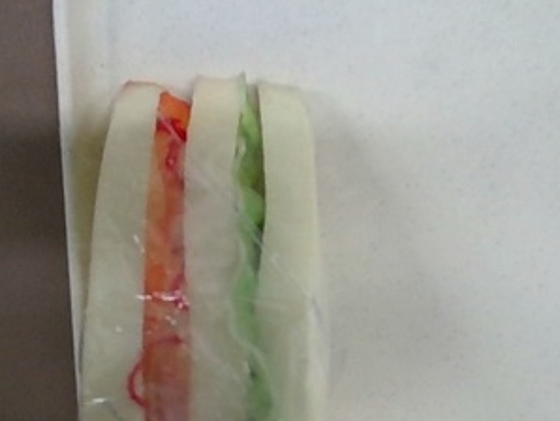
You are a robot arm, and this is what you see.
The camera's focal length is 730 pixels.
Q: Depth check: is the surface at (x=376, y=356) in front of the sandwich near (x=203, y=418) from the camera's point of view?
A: no
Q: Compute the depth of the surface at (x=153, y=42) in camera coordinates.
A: That's 19.6 cm.
